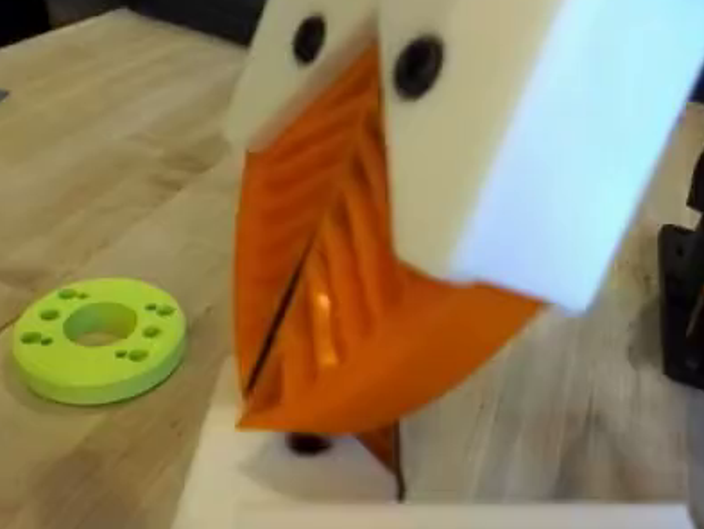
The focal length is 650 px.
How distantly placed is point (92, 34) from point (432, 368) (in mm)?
795

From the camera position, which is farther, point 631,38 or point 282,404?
point 282,404

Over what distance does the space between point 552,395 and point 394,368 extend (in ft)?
0.99

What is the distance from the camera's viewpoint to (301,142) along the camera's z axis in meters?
0.15

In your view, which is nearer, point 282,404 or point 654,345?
point 282,404

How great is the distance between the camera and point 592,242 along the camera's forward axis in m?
0.10

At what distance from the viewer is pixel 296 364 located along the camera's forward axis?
132mm

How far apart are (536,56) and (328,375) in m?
0.07

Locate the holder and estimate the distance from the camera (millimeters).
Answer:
(47, 361), 345 millimeters

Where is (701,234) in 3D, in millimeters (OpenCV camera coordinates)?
(246, -21, 445)

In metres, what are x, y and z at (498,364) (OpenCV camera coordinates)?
(0.093, 0.063, 0.404)

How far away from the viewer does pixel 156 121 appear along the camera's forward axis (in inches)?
24.74

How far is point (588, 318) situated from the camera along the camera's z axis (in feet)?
1.48

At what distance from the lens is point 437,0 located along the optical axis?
10.8 cm

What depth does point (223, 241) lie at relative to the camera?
481 millimetres

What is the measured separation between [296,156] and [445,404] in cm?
25.2

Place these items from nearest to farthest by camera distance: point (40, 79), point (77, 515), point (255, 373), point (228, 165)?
point (255, 373)
point (77, 515)
point (228, 165)
point (40, 79)

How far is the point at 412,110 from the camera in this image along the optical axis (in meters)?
0.11
